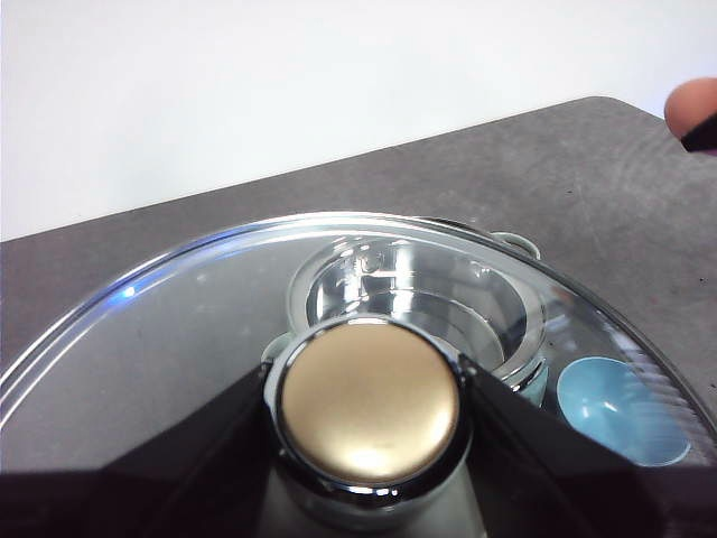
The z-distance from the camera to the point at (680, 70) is 122.1 centimeters.
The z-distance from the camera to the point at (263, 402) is 10.7 centimeters.
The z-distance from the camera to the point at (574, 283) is 19.2 centimeters.
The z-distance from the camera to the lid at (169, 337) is 18.5 centimeters.
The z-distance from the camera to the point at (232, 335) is 19.5 centimeters.
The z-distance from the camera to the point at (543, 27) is 97.0 centimeters.
